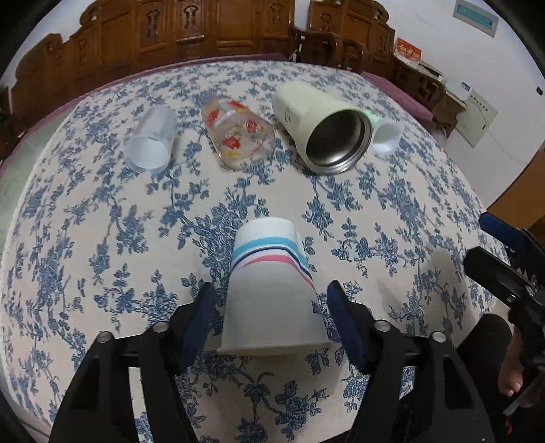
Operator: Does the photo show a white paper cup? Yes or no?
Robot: Yes
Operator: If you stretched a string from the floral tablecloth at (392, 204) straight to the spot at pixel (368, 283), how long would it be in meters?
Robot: 0.121
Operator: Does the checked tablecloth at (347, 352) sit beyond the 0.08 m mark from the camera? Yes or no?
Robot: Checked tablecloth not visible
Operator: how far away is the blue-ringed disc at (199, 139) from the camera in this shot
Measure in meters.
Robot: Not found
